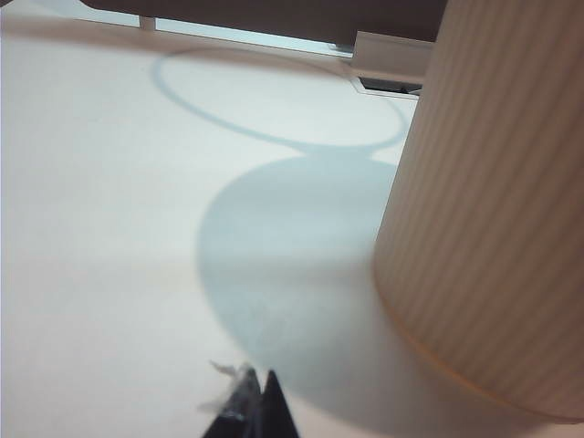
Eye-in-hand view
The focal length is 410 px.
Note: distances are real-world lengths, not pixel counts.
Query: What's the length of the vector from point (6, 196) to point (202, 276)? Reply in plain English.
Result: roughly 6.3 inches
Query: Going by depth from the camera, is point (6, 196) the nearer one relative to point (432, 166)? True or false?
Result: false
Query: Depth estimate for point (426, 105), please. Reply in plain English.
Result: Estimated at 8.8 inches.
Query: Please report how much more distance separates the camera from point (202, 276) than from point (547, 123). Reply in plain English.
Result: 4.4 inches farther.
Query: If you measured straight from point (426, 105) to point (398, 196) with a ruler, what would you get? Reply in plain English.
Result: I get 2.3 inches.
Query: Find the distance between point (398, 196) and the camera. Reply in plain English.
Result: Around 10.1 inches.
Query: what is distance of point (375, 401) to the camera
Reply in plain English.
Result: The camera is 8.8 inches from point (375, 401).
